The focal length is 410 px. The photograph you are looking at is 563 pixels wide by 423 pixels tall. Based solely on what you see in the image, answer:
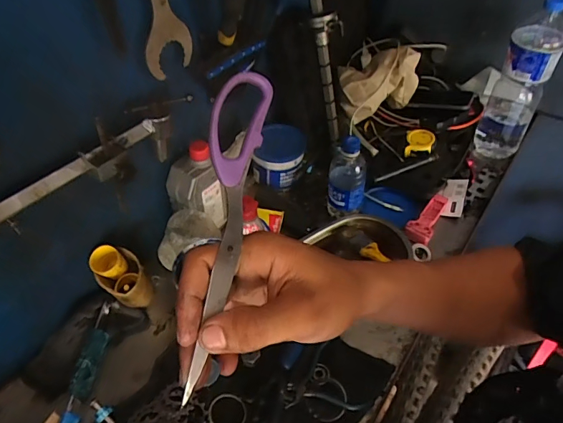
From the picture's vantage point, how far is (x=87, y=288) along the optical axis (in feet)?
1.921

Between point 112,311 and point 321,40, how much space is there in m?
0.544

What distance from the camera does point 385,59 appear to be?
83.8cm

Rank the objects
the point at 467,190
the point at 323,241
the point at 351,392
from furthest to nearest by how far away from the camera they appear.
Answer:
the point at 467,190, the point at 323,241, the point at 351,392

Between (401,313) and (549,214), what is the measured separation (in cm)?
96.8

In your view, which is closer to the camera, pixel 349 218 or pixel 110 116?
pixel 110 116

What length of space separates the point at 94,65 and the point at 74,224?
0.207m

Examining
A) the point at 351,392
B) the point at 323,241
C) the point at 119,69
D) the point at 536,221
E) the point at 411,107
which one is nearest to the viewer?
the point at 119,69

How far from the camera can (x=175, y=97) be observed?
0.554 meters

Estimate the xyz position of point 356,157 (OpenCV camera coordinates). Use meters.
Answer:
(0.121, -0.088, 0.668)

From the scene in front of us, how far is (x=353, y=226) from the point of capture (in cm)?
73.0

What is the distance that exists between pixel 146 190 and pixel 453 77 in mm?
738

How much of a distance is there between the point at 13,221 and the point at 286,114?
1.907 ft

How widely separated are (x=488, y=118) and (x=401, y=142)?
20.6 cm

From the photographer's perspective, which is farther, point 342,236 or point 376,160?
point 376,160

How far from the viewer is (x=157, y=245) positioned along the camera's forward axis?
66.2 centimetres

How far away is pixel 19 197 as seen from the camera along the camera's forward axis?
44.2cm

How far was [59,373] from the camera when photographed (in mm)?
556

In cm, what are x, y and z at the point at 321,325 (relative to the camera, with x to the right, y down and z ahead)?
(2.5, 7.0, 25.3)

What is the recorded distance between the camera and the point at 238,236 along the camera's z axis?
25.2cm

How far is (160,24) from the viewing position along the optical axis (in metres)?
0.501

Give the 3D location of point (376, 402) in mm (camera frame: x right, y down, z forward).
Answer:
(124, 250, 539)
